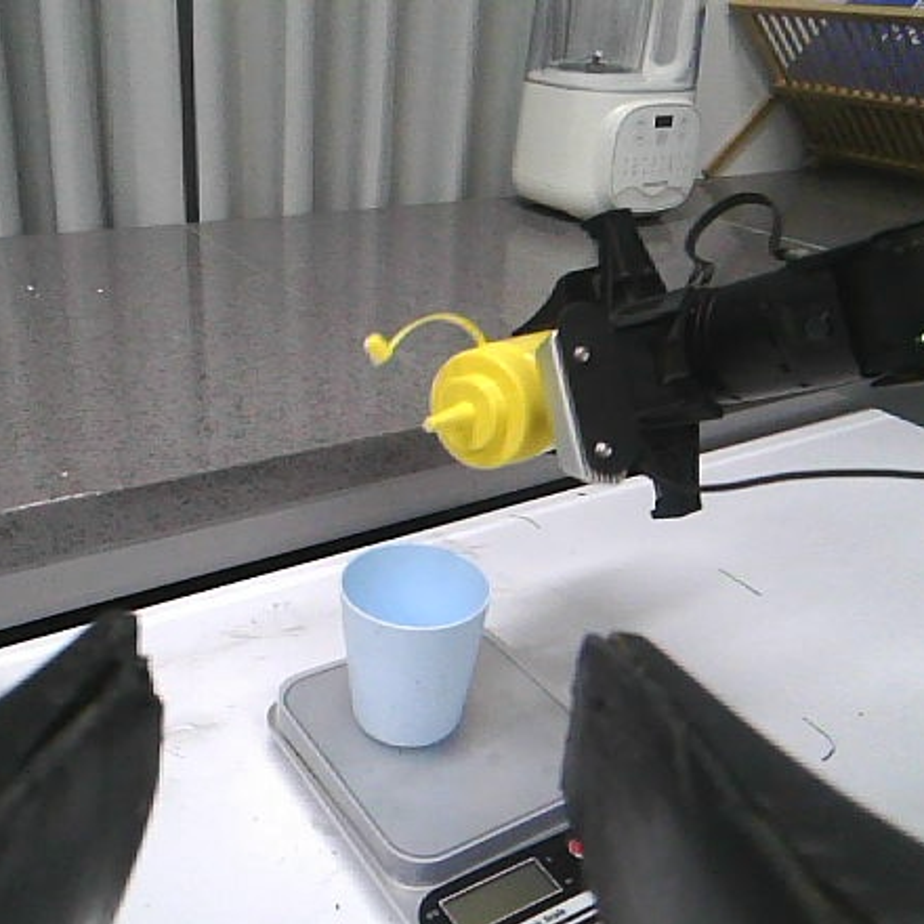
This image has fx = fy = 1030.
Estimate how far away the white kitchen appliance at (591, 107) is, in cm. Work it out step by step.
Real span ≈ 22.0 cm
Endpoints: (521, 105), (695, 111)
Span in the image = √((695 - 521)² + (111 - 105)²) = 174 px
Distance from the camera = focal length · real span / span in the image = 1030 · 22.0 / 174 = 130.2 cm
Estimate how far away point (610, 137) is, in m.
1.27
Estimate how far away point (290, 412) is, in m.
0.76
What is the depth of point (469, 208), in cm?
142.6
